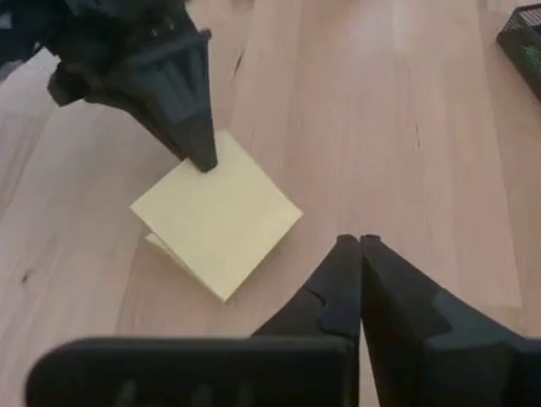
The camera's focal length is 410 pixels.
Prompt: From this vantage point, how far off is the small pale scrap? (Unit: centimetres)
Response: 25.4

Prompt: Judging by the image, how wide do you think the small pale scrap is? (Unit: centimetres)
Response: 7.7

